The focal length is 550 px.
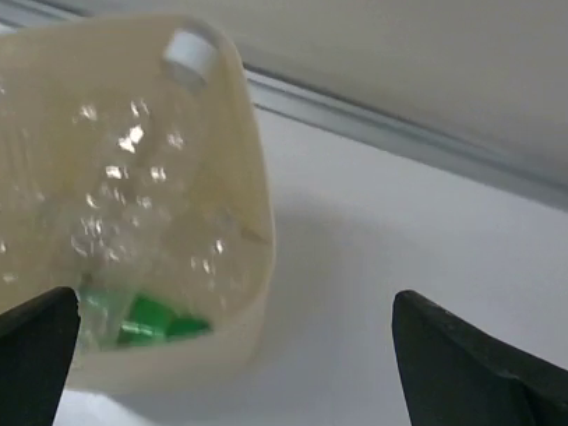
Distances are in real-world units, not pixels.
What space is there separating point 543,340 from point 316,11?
37.5cm

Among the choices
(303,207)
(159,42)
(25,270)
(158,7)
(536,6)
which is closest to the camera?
(159,42)

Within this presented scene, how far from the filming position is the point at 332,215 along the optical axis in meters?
0.566

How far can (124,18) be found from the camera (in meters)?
0.324

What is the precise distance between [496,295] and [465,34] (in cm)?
24.4

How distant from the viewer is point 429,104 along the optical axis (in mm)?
577

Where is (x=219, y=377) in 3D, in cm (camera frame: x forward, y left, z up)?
(47.1, 5.6, -14.4)

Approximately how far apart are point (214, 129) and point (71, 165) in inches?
5.15

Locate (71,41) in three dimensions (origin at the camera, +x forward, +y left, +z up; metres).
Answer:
(0.330, 0.130, 0.105)

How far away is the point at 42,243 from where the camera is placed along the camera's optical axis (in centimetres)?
41.3

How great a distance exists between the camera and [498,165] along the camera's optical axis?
594 millimetres

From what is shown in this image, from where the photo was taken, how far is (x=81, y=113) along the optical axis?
1.248 ft

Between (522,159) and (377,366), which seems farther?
(522,159)

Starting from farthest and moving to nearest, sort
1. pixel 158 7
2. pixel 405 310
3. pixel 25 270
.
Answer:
pixel 158 7 > pixel 25 270 > pixel 405 310

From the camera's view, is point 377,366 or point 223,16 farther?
point 223,16

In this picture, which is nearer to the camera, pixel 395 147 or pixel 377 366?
pixel 377 366

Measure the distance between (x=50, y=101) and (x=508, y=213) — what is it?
44.6 centimetres

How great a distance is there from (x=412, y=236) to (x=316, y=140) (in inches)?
5.75

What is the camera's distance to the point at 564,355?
0.515 meters

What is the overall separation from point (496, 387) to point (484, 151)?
1.806ft

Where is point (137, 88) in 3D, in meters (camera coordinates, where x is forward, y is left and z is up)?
(0.368, 0.099, 0.084)

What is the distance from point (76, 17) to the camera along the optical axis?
662mm

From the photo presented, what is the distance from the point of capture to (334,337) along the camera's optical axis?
1.693 ft
